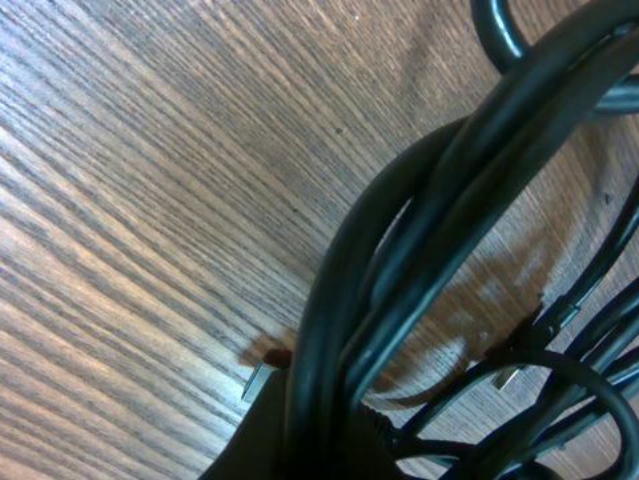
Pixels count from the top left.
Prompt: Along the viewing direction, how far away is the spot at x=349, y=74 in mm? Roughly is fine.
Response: 104

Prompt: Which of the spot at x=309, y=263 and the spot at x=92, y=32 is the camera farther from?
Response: spot at x=309, y=263

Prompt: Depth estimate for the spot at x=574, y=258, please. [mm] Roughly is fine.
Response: 150

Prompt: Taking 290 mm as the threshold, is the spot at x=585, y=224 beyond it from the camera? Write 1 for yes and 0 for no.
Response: 0

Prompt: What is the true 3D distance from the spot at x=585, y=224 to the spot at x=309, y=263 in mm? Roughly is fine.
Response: 95

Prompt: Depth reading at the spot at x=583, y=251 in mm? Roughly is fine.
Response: 150

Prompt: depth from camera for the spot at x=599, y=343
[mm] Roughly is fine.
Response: 150

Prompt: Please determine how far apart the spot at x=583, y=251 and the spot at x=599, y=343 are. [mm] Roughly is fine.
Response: 32

